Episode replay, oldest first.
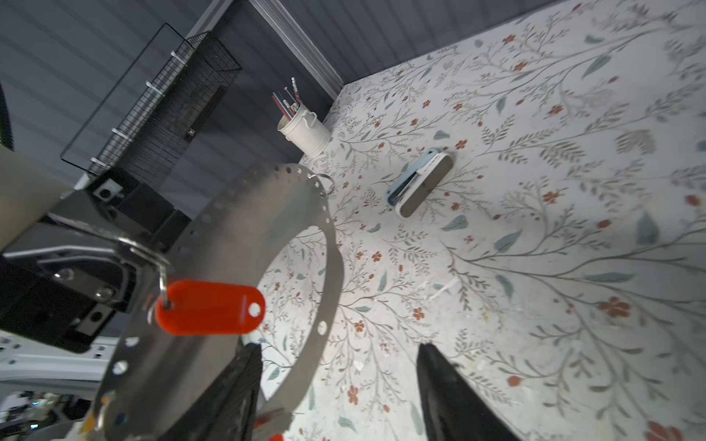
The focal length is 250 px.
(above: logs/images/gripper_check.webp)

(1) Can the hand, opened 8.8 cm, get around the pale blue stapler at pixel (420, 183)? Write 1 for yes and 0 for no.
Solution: 1
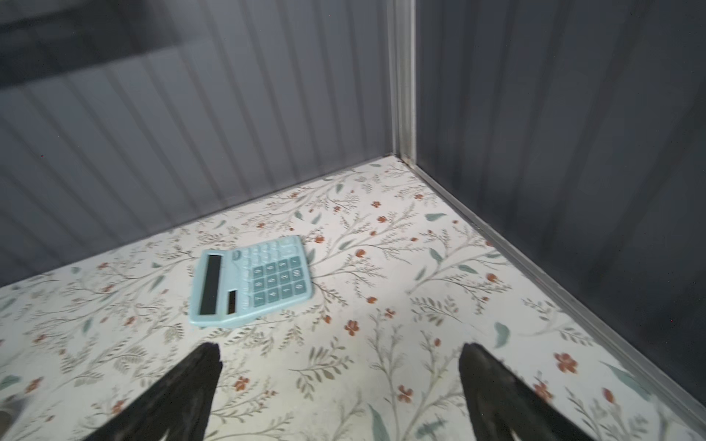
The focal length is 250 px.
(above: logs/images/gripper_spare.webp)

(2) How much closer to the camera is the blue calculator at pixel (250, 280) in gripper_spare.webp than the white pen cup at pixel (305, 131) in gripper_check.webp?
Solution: 31.5 cm
